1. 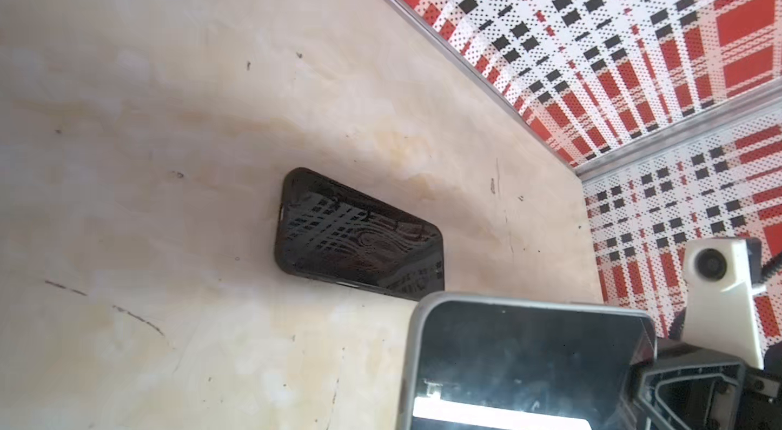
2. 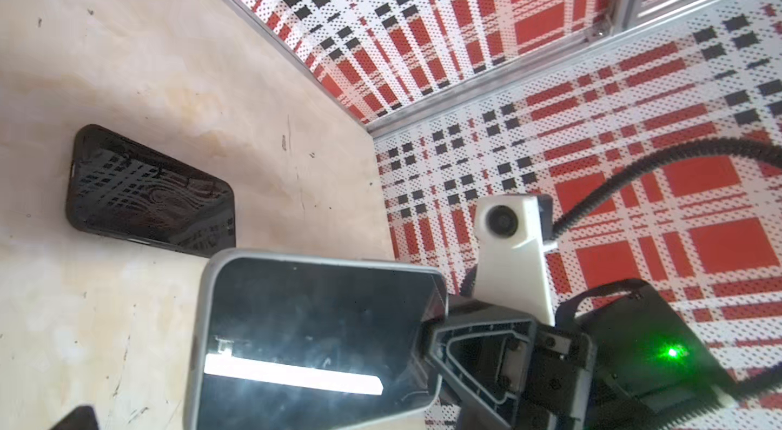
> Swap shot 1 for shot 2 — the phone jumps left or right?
left
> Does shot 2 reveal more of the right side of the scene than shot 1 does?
yes
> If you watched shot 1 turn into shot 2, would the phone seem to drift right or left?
left
